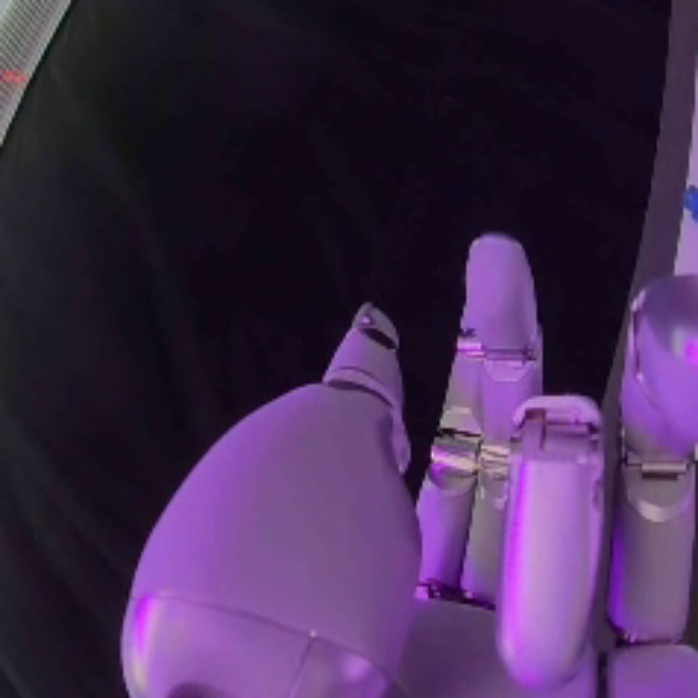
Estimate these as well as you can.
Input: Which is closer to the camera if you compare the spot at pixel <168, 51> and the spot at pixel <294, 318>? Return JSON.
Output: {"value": "spot at pixel <294, 318>"}
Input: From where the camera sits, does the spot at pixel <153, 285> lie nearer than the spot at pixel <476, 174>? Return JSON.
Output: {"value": false}
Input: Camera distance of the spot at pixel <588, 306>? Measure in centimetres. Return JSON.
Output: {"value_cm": 55.2}
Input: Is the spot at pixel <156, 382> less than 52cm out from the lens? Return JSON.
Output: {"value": false}
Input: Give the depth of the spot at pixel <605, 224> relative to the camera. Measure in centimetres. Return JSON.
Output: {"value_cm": 55.5}
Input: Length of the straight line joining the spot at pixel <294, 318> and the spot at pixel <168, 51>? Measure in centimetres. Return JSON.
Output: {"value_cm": 66.6}
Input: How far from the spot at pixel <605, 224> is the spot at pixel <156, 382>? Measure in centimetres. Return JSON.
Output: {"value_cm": 83.3}
